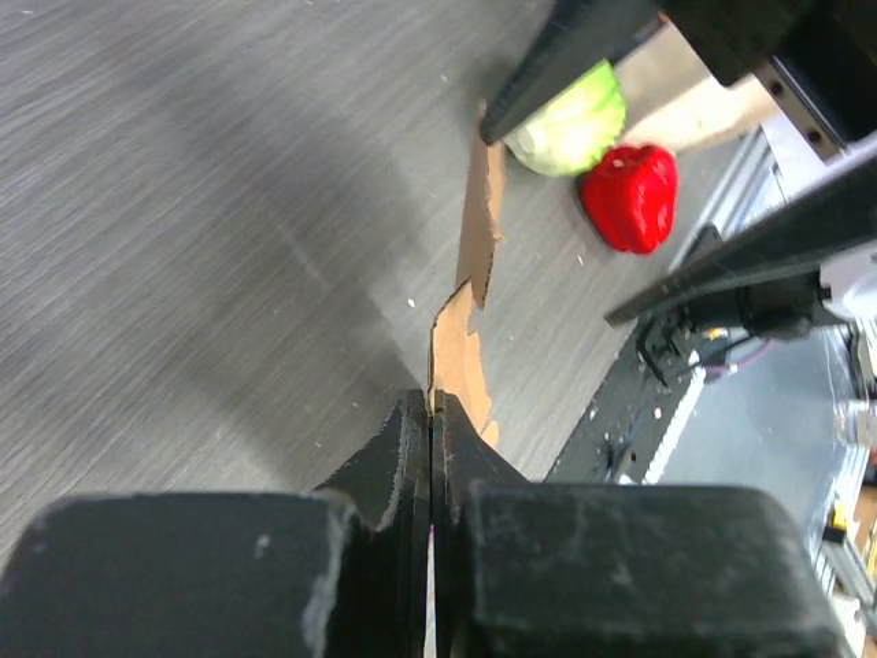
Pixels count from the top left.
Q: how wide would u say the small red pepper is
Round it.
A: 3 inches
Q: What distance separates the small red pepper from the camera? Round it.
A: 17 inches
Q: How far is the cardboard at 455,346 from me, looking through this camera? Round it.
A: 6 inches
